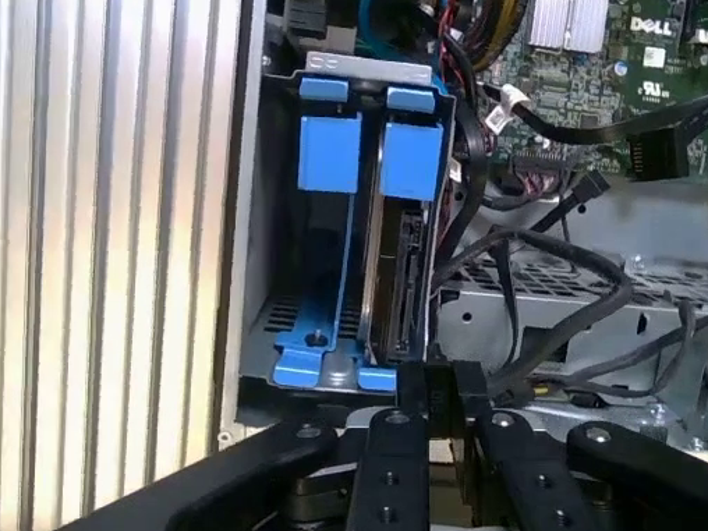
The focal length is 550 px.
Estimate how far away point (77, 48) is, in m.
0.33
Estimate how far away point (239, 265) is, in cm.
18.5
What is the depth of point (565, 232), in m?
0.34
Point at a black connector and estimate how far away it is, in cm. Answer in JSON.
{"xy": [659, 156], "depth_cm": 14.7}
